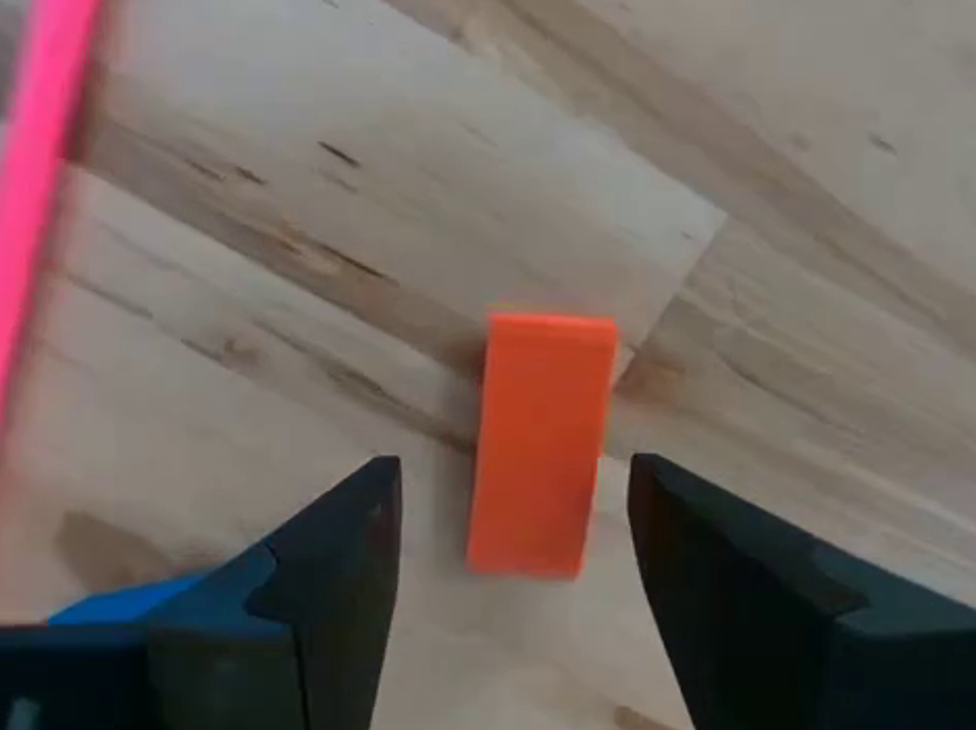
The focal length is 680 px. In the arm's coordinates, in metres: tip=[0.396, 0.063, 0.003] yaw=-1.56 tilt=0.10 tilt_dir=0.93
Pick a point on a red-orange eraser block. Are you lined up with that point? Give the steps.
Red-orange eraser block: pixel (552, 352)
Going straight down, the gripper lands at: (526, 474)
Offset right in the image ~ 0.003 m
Offset up in the image ~ 0.021 m
Image right, in the arm's axes = (cos(yaw), sin(yaw)) = (cos(-1.56), sin(-1.56)) = (0.011, -1.000)
Image up, in the arm's axes = (-sin(yaw), cos(yaw)) = (1.000, 0.011)
Move = offset right * image right + offset up * image up = 0.003 * (0.011, -1.000) + 0.021 * (1.000, 0.011) = (0.021, -0.003) m
Goal = tip + move = (0.396, 0.063) + (0.021, -0.003) = (0.417, 0.060) m
Distance to move = sqrt(0.021**2 + (-0.003)**2) = 0.021 m
Lined up (within 0.02 m)? 0.021 >= 0.02, so no
